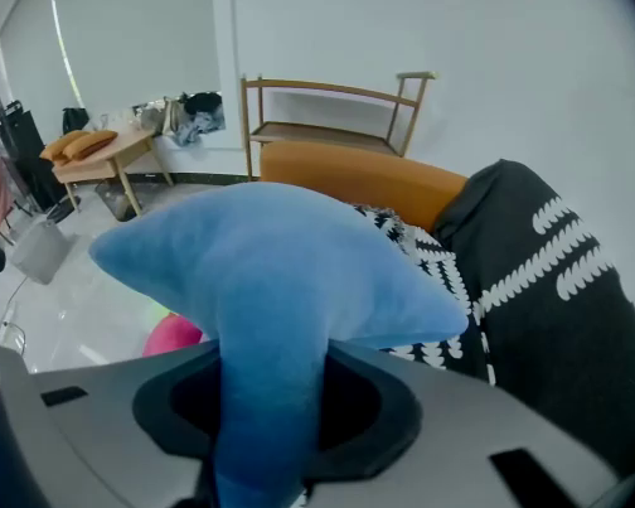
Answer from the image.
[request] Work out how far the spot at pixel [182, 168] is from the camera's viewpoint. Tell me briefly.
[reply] About 1.092 m.
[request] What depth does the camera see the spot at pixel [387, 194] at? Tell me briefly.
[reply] Depth: 0.470 m.
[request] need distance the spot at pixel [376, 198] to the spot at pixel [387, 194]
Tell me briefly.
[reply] About 0.030 m apart.
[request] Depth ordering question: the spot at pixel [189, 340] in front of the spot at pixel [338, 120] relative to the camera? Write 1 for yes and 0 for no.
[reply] 1
